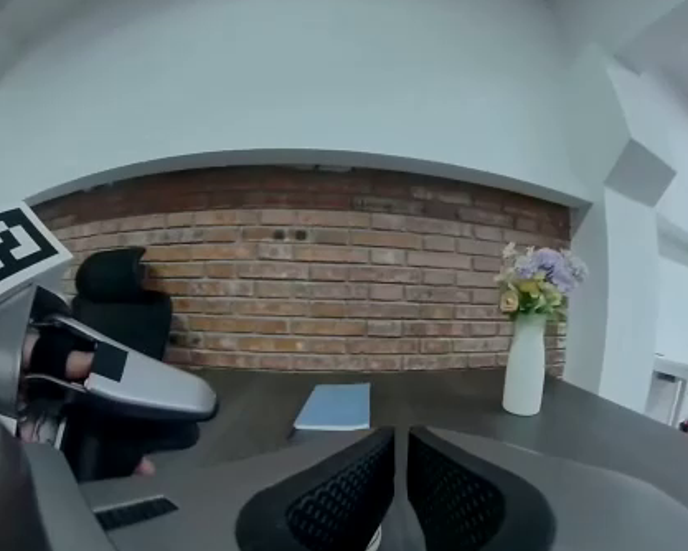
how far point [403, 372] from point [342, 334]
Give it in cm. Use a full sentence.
Taking depth into account, point [403, 372] and point [342, 334] are 23.7 cm apart.
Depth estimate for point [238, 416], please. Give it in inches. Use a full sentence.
The distance from the camera to point [238, 416] is 18.9 in.
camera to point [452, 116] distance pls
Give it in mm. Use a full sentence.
Point [452, 116] lies at roughly 683 mm from the camera.
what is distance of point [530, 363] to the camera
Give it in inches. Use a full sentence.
Seen from the camera, point [530, 363] lies at a depth of 16.0 in.
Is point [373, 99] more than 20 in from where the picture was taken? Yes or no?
Yes.
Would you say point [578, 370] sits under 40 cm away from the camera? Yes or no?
No.
